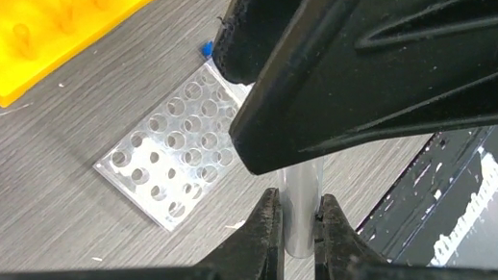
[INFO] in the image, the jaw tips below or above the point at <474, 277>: above
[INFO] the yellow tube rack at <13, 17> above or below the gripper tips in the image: above
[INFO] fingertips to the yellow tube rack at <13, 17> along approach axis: 7 inches
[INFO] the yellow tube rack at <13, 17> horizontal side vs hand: left
